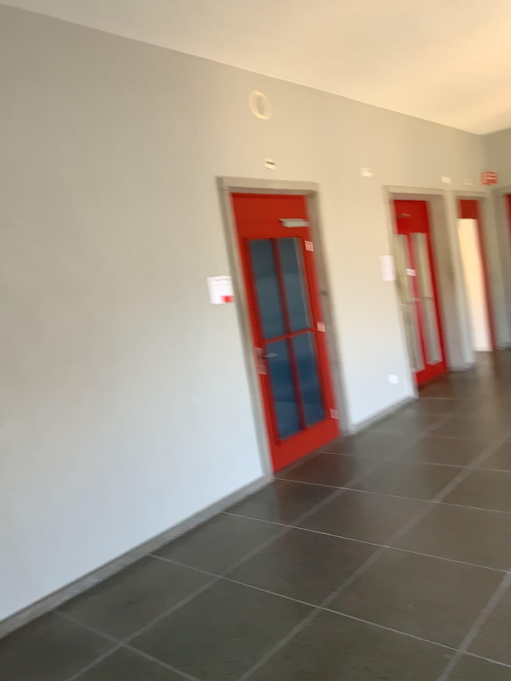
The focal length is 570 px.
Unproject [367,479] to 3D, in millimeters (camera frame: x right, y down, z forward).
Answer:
(861, 1111, 4332)

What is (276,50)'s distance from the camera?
4402 millimetres

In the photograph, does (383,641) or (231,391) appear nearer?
(383,641)

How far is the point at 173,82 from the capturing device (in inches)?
161

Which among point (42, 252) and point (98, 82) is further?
point (98, 82)

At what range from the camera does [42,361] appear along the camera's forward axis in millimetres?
3213

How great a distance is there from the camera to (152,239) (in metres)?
3.86

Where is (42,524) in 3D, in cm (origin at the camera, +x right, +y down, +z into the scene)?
(-117, 106, 315)

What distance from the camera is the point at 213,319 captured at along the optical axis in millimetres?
4270

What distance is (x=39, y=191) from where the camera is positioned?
3.26 m

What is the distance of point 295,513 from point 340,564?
80 cm

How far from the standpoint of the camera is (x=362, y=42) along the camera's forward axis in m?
4.28

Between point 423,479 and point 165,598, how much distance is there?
208 cm

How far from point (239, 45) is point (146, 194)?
1.40 metres

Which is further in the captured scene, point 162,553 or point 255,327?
point 255,327

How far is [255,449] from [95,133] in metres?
2.60

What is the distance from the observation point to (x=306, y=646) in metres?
2.47

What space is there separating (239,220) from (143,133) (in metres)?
1.06

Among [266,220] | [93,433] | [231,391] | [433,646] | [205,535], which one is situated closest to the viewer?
[433,646]

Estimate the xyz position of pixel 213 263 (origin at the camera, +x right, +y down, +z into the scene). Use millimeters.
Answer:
(-314, -530, 4324)

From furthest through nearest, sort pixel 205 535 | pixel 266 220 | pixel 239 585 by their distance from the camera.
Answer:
1. pixel 266 220
2. pixel 205 535
3. pixel 239 585

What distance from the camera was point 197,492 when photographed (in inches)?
159

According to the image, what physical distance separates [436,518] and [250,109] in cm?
344
